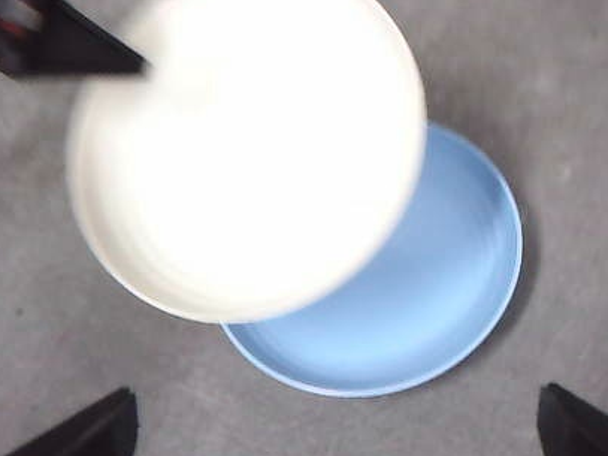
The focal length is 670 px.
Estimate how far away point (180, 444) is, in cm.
40.4
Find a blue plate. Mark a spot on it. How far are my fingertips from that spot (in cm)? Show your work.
Where the fingertips would meet: pixel (343, 408), depth: about 12.3 cm
Blue plate: pixel (433, 293), depth: about 42.0 cm
Ahead = object depth - fingertip depth = 42.0 - 12.3 = 29.7 cm
Right of the fingertips: about 5.9 cm
Down from the fingertips: about 0.0 cm
Distance = sqrt(ahead^2 + right^2 + down^2) = sqrt(29.7^2 + 5.9^2 + 0.0^2) = 30.3 cm
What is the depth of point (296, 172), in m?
0.362
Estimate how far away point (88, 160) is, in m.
0.373
